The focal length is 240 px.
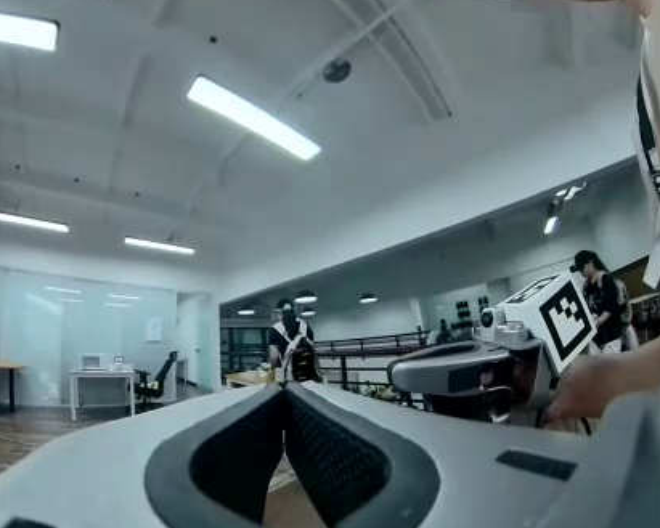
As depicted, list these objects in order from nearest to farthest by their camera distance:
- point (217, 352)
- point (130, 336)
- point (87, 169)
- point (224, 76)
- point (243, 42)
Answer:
point (243, 42) → point (224, 76) → point (87, 169) → point (130, 336) → point (217, 352)

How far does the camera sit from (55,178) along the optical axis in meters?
2.21

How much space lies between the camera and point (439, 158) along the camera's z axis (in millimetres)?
2583

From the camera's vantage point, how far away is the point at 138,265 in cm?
393.3

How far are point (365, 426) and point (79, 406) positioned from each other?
5297mm

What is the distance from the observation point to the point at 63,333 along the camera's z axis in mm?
2510

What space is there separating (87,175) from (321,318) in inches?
237.76

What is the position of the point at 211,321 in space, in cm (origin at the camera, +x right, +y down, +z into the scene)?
(-261.1, 132.4, 489.4)

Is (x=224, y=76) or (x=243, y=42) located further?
(x=224, y=76)

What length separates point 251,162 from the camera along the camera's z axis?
127.63 inches

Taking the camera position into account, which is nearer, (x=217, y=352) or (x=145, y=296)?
(x=145, y=296)

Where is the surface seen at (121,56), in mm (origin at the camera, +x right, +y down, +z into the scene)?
(-1851, -2037, 1320)

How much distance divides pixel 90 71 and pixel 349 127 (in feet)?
9.93

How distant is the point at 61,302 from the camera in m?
2.62

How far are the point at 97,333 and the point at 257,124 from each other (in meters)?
4.47

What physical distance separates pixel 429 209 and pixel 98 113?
3983 millimetres

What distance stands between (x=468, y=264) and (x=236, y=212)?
4918mm

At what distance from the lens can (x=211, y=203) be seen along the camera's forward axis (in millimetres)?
3953

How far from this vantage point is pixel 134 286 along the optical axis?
3769mm

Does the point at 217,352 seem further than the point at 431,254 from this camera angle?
No

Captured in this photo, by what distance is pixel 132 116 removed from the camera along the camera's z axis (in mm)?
1966

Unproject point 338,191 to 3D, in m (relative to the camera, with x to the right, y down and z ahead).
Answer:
(0.134, -1.031, 3.433)

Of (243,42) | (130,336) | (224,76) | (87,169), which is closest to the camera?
(243,42)
